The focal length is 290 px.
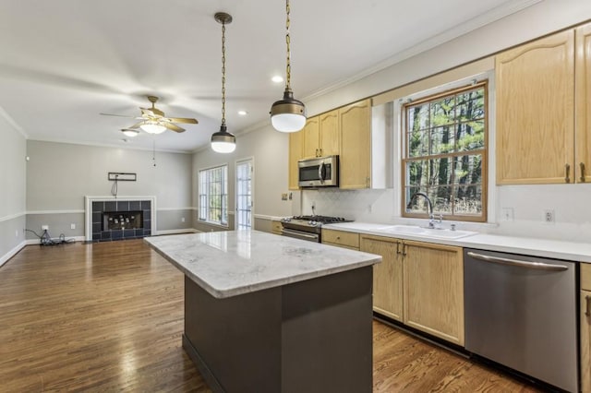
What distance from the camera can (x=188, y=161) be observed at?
366 inches

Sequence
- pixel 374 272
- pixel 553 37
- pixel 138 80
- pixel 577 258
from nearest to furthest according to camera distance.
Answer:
pixel 577 258 < pixel 553 37 < pixel 374 272 < pixel 138 80

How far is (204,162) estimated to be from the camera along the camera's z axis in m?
8.34

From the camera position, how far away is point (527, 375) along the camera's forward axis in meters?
1.87

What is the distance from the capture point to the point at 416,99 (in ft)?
10.2

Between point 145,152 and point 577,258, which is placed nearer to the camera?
point 577,258

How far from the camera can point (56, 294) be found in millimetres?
3617

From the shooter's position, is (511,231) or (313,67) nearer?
(511,231)

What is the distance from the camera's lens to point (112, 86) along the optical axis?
3.74 metres

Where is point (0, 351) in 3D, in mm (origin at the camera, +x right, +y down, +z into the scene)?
(-2391, 1261, 2311)

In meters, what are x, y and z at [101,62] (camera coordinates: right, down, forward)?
(-2.11, -1.46, 3.10)

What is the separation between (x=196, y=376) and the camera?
2027 mm

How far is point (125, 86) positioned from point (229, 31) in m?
2.01

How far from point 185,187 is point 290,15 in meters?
7.83

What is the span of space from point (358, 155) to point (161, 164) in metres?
7.33

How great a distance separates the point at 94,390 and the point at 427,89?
3.59 metres

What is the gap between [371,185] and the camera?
128 inches

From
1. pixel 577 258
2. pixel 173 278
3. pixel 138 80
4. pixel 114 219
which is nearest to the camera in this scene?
pixel 577 258

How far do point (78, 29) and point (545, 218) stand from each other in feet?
13.8

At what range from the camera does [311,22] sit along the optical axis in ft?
8.10

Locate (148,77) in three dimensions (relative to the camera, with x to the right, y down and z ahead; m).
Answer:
(-1.82, -1.46, 3.52)

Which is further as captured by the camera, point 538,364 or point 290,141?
point 290,141

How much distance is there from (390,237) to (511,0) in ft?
6.79
